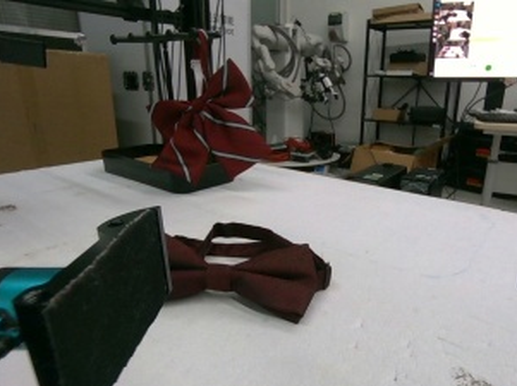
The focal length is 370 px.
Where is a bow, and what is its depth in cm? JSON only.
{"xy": [206, 132], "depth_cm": 44.7}
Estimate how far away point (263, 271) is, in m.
0.240
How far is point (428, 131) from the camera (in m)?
3.183
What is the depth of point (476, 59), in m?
1.586
